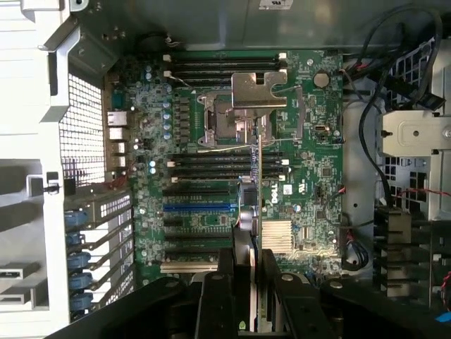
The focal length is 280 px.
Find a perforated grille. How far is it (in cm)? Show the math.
Location: (82, 123)
Edges: (78, 78), (84, 184)
Apparent size = sqrt((84 - 78)^2 + (184 - 78)^2) = 106 px
Real size ≈ 10.8 cm
Depth = focal length * real size / apparent size = 280 * 10.8 / 106 = 28.5 cm
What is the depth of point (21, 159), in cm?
39.3
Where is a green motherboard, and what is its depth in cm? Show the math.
Location: (184, 183)
Edges: (132, 168), (342, 161)
Apparent size = sqrt((342 - 132)^2 + (168 - 161)^2) = 210 px
Real size ≈ 27.7 cm
Depth = focal length * real size / apparent size = 280 * 27.7 / 210 = 36.9 cm
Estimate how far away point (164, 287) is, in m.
0.098
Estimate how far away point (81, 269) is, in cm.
26.6
